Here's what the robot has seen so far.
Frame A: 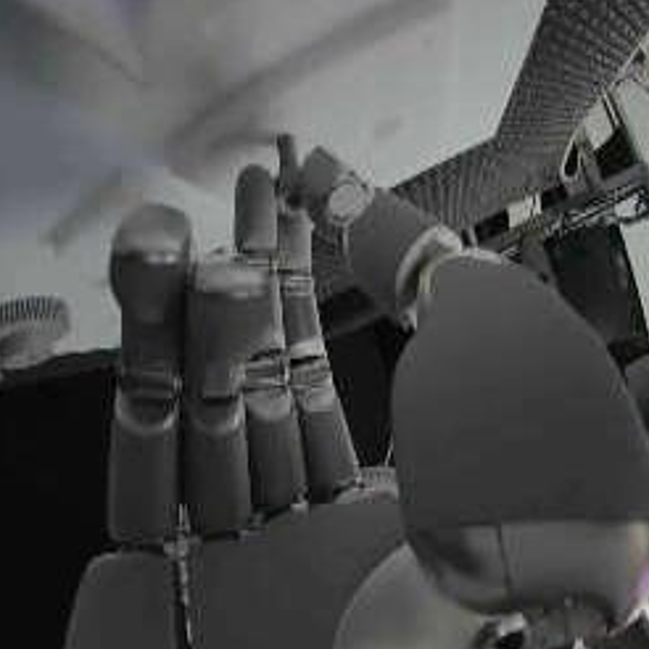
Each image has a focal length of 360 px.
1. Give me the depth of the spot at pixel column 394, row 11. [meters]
0.094 m
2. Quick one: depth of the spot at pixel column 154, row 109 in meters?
0.098 m
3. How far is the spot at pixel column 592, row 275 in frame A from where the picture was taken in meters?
0.936 m
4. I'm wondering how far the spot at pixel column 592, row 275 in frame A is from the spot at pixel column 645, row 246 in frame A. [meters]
2.384 m
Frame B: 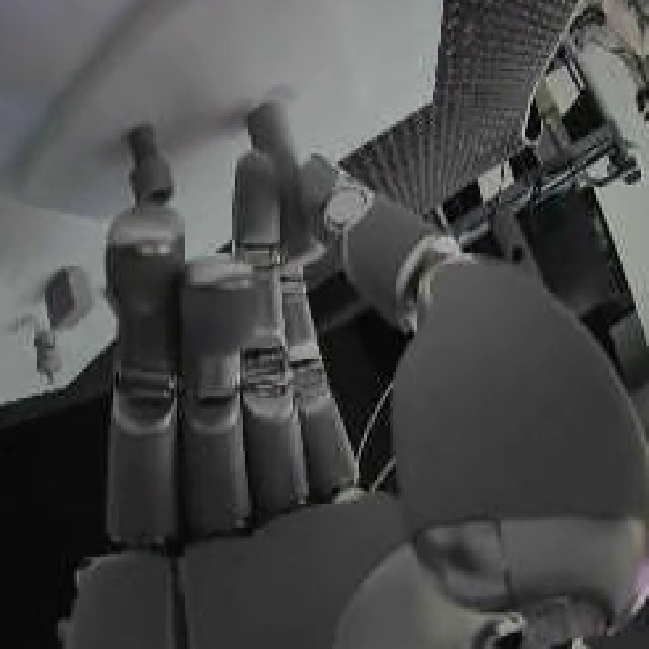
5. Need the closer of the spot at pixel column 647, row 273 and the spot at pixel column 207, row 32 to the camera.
The spot at pixel column 207, row 32
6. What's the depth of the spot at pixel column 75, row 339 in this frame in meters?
0.228 m
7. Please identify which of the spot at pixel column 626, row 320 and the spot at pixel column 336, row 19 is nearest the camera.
The spot at pixel column 336, row 19
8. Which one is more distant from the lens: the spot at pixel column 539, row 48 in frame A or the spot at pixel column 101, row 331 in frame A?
The spot at pixel column 101, row 331 in frame A
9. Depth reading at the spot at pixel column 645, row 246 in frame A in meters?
2.279 m
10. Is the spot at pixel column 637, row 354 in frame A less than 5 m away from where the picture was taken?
Yes
